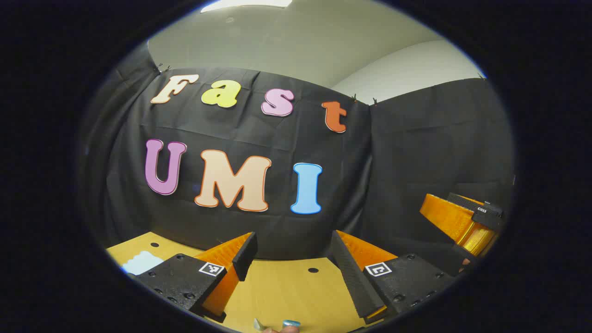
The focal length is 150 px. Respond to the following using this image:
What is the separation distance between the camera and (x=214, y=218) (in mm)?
619

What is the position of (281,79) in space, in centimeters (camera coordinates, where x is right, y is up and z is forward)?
(-8.6, 61.8, 73.7)

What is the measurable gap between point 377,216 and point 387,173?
27.3cm

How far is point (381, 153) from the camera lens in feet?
2.361

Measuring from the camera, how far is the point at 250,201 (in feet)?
2.182

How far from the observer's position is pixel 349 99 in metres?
0.791

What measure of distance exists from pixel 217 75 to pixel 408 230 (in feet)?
4.834

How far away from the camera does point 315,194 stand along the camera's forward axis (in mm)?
724

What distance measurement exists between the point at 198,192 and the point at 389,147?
3.357ft

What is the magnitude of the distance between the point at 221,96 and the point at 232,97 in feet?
0.234

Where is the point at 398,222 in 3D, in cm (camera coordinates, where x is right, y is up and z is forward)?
(55.5, -32.2, 60.6)

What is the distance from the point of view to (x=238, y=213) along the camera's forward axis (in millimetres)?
652

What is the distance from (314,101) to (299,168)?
0.439 meters

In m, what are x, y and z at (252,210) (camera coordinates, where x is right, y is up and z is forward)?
(-0.208, -0.224, 0.664)

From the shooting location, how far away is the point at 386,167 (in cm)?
69.3

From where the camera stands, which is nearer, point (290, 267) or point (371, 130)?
point (290, 267)

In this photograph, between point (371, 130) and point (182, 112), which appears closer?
point (182, 112)

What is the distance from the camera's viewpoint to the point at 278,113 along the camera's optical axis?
0.725 metres

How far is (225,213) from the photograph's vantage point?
635mm

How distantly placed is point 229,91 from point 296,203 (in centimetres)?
77.9
